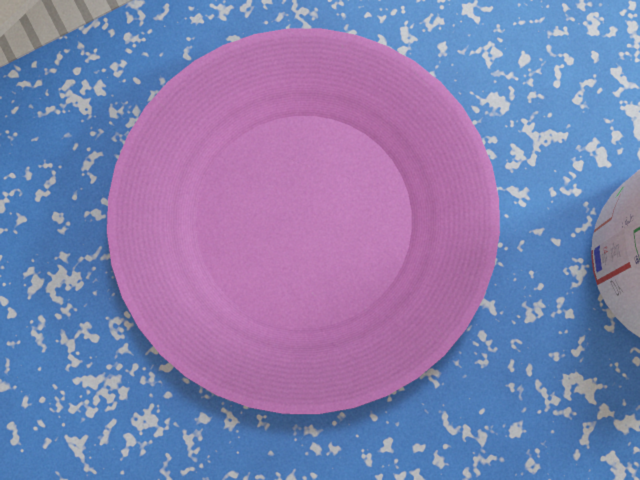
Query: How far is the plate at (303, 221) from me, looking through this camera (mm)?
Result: about 454 millimetres
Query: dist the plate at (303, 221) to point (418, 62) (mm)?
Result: about 86 millimetres
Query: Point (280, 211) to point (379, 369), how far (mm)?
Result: about 78 millimetres
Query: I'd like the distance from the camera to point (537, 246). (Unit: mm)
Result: about 455 millimetres
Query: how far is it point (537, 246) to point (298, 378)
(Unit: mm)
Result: about 114 millimetres
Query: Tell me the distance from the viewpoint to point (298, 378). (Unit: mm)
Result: about 435 millimetres
